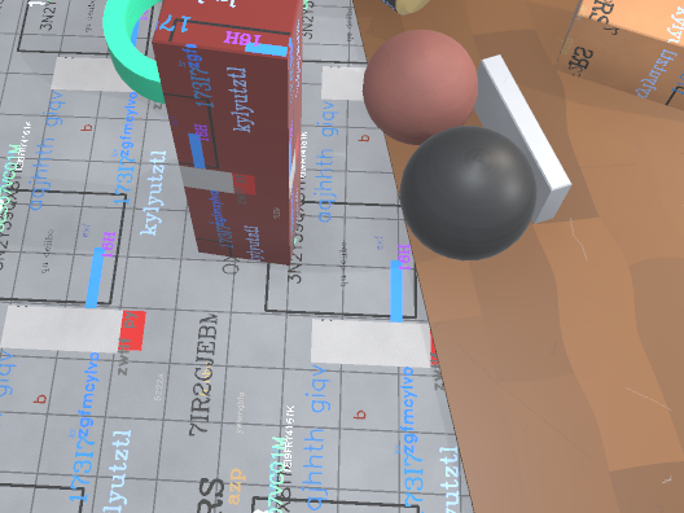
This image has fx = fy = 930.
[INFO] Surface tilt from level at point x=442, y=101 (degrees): 50°
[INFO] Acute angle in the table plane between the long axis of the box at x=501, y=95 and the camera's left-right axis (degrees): 69°
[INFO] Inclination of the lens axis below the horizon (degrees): 66°
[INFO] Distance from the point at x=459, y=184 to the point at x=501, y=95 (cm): 9 centimeters
